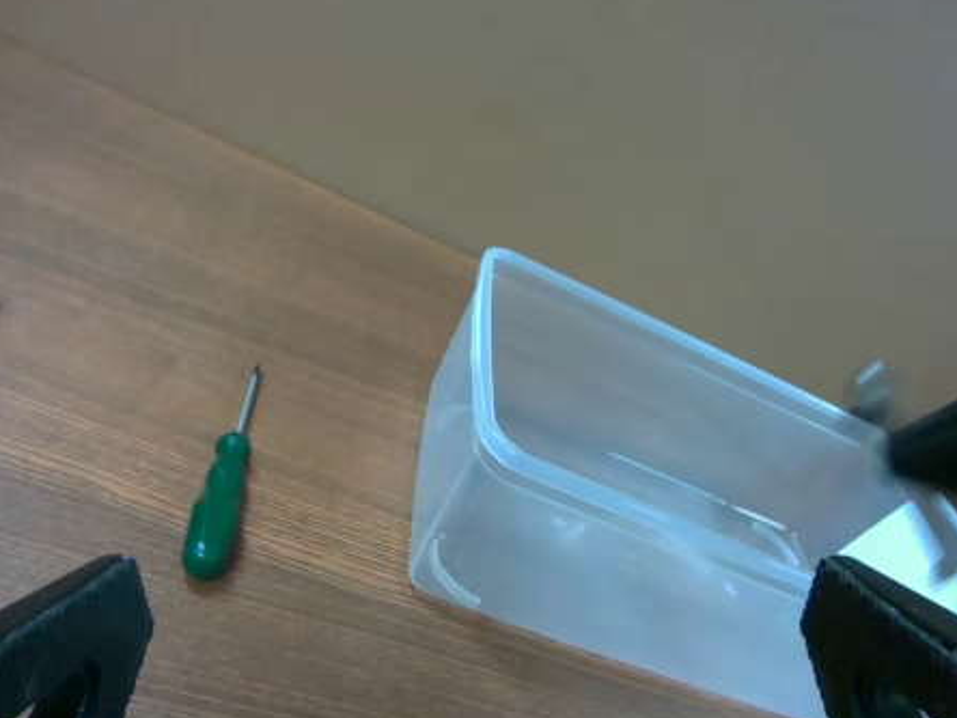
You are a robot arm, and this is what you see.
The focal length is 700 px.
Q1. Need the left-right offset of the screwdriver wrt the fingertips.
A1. 105mm left

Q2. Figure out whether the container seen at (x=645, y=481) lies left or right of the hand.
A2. right

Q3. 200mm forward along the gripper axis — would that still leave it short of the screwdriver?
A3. no

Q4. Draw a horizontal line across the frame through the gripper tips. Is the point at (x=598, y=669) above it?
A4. no

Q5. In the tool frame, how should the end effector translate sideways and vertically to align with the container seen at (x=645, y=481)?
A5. 103mm right / 203mm down

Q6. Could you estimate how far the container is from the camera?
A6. approximately 445mm

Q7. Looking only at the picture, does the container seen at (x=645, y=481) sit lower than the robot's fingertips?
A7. no

